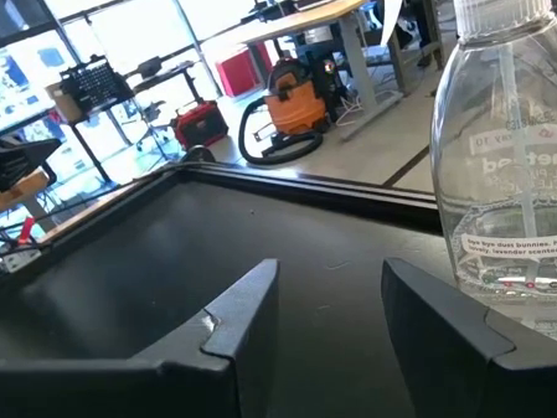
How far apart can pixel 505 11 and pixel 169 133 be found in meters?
4.04

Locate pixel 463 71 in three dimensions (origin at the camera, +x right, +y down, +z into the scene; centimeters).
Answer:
(7.2, -5.4, 15.3)

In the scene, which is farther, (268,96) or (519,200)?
(268,96)

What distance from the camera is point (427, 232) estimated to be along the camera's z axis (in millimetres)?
374

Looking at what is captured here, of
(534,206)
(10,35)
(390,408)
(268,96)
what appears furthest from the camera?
(10,35)

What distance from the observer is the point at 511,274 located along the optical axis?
0.556ft

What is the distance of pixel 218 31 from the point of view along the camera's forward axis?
432.7 centimetres

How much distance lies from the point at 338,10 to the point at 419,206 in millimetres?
2441

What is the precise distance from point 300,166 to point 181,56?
214.8cm

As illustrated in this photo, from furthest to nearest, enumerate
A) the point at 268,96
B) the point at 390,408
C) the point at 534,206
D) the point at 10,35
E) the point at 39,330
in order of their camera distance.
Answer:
the point at 10,35
the point at 268,96
the point at 39,330
the point at 390,408
the point at 534,206

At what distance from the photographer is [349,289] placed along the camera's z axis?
348 millimetres

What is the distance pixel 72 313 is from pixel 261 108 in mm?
3819

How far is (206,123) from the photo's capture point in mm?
3956

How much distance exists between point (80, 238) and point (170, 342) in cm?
73.0

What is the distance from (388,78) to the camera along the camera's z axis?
3.73 m

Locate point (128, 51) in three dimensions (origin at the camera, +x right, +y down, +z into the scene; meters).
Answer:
(-1.467, -1.548, 4.062)

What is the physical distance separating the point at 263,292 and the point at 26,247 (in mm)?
728

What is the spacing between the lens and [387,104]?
10.560ft

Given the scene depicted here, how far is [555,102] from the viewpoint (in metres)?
0.14

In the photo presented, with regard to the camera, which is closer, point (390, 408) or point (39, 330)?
point (390, 408)

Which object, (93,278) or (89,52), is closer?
(93,278)

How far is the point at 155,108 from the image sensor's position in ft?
12.86

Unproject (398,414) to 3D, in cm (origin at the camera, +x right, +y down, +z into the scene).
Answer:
(7.3, 12.4, 23.7)
